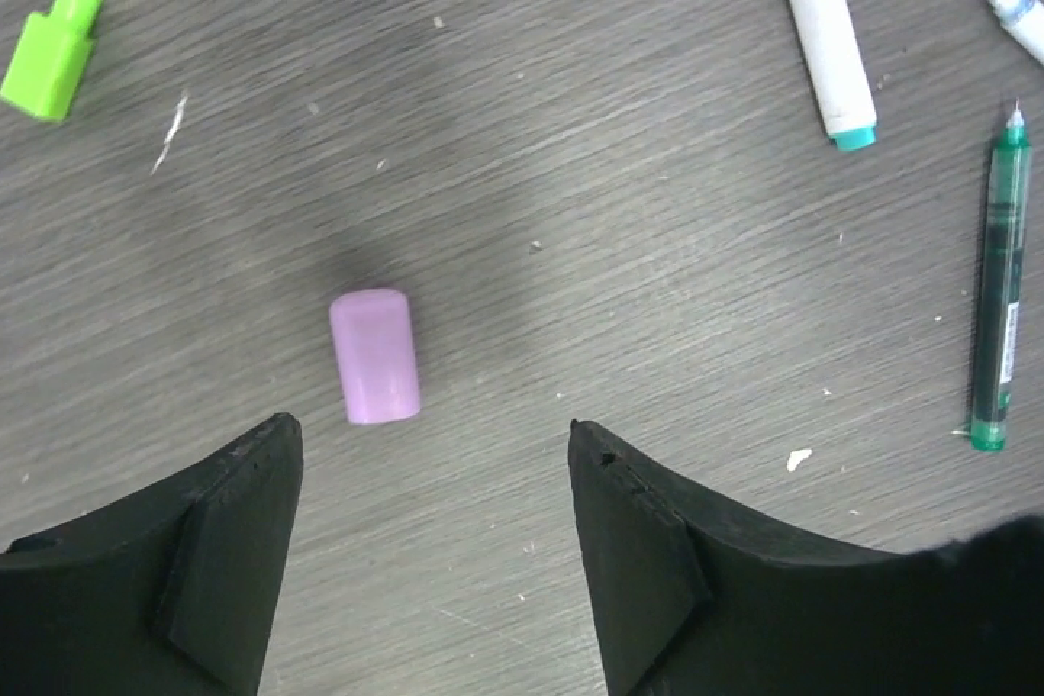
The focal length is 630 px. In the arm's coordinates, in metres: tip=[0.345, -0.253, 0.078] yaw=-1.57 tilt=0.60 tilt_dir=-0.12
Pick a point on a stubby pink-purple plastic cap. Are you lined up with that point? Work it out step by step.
Stubby pink-purple plastic cap: pixel (374, 355)
Spot straight below the gripper: (422, 366)
Offset right in the picture ≈ -0.014 m
Offset up in the picture ≈ 0.005 m
Picture right, in the arm's axes = (cos(yaw), sin(yaw)) = (cos(-1.57), sin(-1.57)) = (0.001, -1.000)
Picture up, in the arm's axes = (-sin(yaw), cos(yaw)) = (1.000, 0.001)
Move = offset right × picture right + offset up × picture up = -0.014 × (0.001, -1.000) + 0.005 × (1.000, 0.001) = (0.005, 0.014) m
Target = tip + move = (0.345, -0.253) + (0.005, 0.014) = (0.350, -0.239) m
Length of the move = √(0.005² + 0.014²) = 0.015 m
Lined up (within 0.02 m)? 0.015 < 0.02, so yes
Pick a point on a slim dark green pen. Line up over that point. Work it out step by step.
Slim dark green pen: pixel (998, 290)
Spot straight below the gripper: (422, 366)
Offset right in the picture ≈ 0.193 m
Offset up in the picture ≈ 0.022 m
Picture right, in the arm's axes = (cos(yaw), sin(yaw)) = (cos(-1.57), sin(-1.57)) = (0.001, -1.000)
Picture up, in the arm's axes = (-sin(yaw), cos(yaw)) = (1.000, 0.001)
Move = offset right × picture right + offset up × picture up = 0.193 × (0.001, -1.000) + 0.022 × (1.000, 0.001) = (0.022, -0.193) m
Target = tip + move = (0.345, -0.253) + (0.022, -0.193) = (0.367, -0.446) m
Length of the move = √(0.022² + (-0.193)²) = 0.194 m
Lined up already (within 0.02 m)? 0.194 ≥ 0.02, so no
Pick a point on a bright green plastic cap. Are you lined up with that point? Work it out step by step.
Bright green plastic cap: pixel (50, 65)
Spot straight below the gripper: (422, 366)
Offset right in the picture ≈ -0.097 m
Offset up in the picture ≈ 0.085 m
Picture right, in the arm's axes = (cos(yaw), sin(yaw)) = (cos(-1.57), sin(-1.57)) = (0.001, -1.000)
Picture up, in the arm's axes = (-sin(yaw), cos(yaw)) = (1.000, 0.001)
Move = offset right × picture right + offset up × picture up = -0.097 × (0.001, -1.000) + 0.085 × (1.000, 0.001) = (0.085, 0.097) m
Target = tip + move = (0.345, -0.253) + (0.085, 0.097) = (0.430, -0.156) m
Length of the move = √(0.085² + 0.097²) = 0.129 m
Lined up (within 0.02 m)? 0.129 ≥ 0.02, so no
